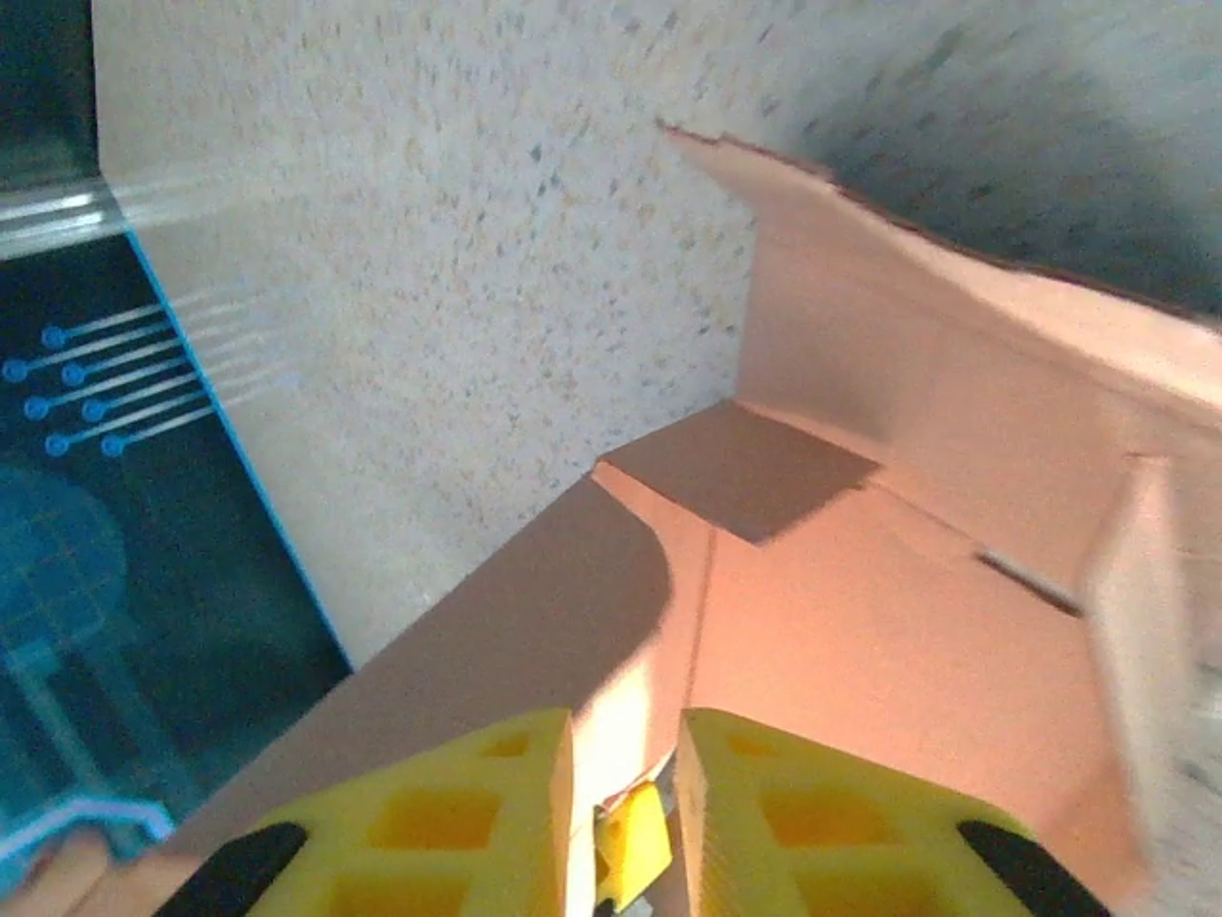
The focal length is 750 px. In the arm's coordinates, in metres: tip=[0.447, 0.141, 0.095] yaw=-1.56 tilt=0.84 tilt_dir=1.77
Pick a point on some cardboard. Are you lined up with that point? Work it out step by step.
Cardboard: pixel (923, 554)
Spot straight below the gripper: (959, 474)
Offset right in the picture ≈ -0.002 m
Offset up in the picture ≈ -0.022 m
Picture right, in the arm's axes = (cos(yaw), sin(yaw)) = (cos(-1.56), sin(-1.56)) = (0.011, -1.000)
Picture up, in the arm's axes = (-sin(yaw), cos(yaw)) = (1.000, 0.011)
Move = offset right × picture right + offset up × picture up = -0.002 × (0.011, -1.000) + (-0.022) × (1.000, 0.011) = (-0.022, 0.002) m
New position = tip + move = (0.447, 0.141) + (-0.022, 0.002) = (0.425, 0.143) m
Length of the move = √((-0.022)² + 0.002²) = 0.022 m
Lined up (within 0.02 m)? 0.022 ≥ 0.02, so no
